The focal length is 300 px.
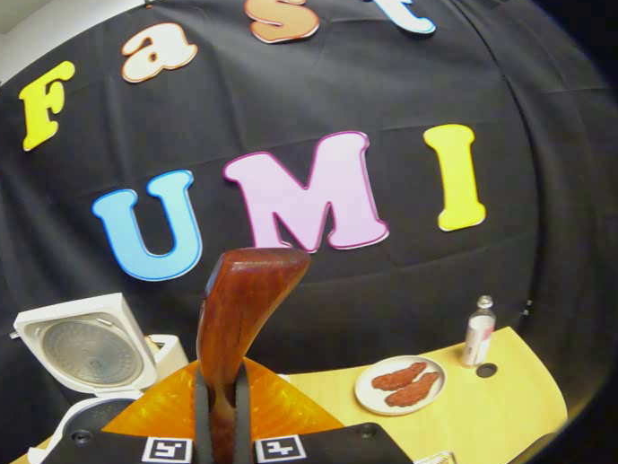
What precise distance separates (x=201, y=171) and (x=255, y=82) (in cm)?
31.2

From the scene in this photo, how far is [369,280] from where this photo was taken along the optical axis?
736 mm

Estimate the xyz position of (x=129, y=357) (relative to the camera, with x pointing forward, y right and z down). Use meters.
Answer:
(0.384, -0.293, 0.257)

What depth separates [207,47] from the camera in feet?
2.057

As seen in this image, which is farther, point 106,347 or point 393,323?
point 393,323

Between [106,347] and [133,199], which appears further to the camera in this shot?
[133,199]

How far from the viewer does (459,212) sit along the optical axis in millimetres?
719

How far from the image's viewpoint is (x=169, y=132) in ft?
2.172

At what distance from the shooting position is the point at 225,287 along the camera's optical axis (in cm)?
8.3

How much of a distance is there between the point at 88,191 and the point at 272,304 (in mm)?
829

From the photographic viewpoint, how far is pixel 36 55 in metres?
0.490

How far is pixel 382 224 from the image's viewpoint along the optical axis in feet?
2.353

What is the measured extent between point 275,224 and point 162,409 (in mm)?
645

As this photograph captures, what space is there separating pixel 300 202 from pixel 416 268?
370 mm

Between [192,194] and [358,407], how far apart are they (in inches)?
27.84

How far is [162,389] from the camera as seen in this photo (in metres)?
0.085

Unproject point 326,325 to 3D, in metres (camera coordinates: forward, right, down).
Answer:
(0.752, 0.061, 0.284)

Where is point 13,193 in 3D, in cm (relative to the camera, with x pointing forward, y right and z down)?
(51.5, -87.6, -14.3)

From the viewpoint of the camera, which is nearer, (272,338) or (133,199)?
(133,199)

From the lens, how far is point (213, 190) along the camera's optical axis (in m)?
0.691

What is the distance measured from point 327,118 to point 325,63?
18.8cm
